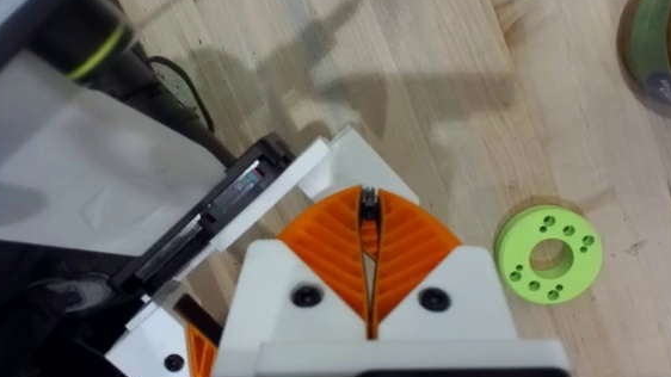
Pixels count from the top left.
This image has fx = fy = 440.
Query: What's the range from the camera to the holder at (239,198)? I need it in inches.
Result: That's 8.0 in.
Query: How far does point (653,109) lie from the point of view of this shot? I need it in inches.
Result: Roughly 13.7 in from the viewpoint.
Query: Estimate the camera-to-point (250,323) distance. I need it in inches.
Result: Its depth is about 5.0 in.
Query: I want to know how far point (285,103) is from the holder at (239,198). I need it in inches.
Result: 7.6 in
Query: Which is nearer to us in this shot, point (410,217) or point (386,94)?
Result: I'd say point (410,217).
